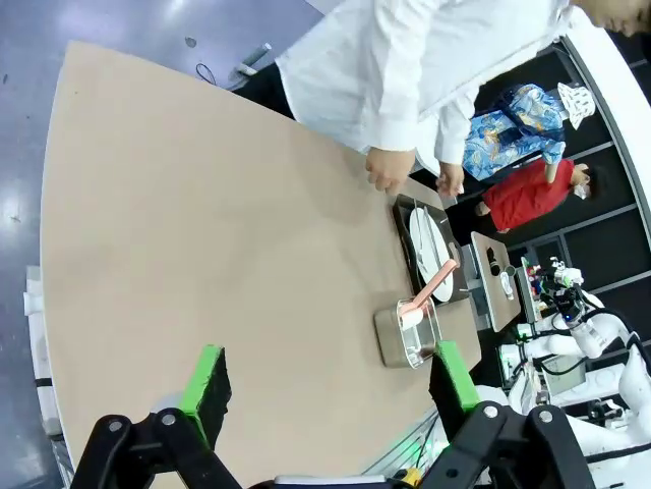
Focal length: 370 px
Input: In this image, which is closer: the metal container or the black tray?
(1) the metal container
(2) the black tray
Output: 1
